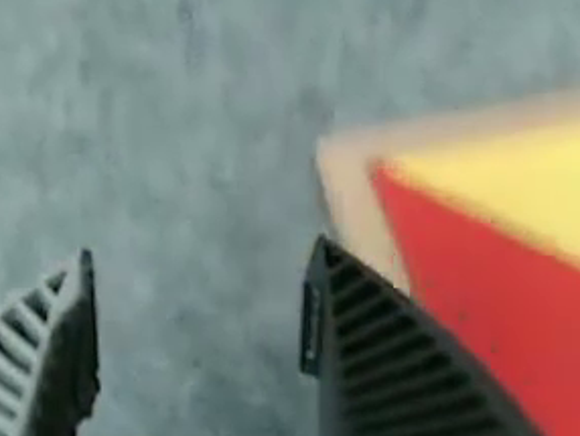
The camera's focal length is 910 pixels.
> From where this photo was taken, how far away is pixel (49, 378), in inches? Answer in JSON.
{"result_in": 3.9}
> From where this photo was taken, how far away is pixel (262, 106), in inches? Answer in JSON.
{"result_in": 8.7}
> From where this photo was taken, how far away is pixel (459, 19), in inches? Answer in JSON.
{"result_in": 9.3}
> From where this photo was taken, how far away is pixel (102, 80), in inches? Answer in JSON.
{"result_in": 8.8}
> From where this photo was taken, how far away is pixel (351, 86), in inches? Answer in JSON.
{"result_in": 8.8}
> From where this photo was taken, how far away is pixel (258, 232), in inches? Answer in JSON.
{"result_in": 8.0}
